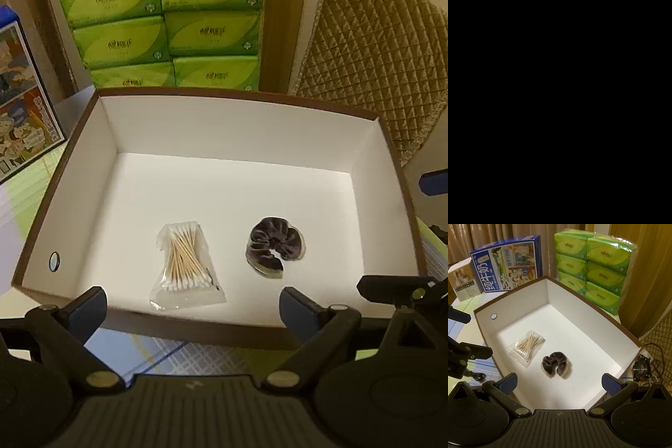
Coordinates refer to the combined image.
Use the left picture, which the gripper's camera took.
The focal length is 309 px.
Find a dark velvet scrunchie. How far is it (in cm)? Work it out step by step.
Location: (272, 247)
Edges: (252, 267), (294, 227)
Size in the image = √((294 - 252)² + (267 - 227)²) = 58 px
Actual size ≈ 6.3 cm
Distance = focal length × actual size / size in the image = 309 × 6.3 / 58 = 33.6 cm
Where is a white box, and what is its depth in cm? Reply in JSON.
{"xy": [385, 169], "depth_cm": 28.8}
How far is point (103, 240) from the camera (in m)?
0.355
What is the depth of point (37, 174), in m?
0.415
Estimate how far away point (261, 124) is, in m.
0.341
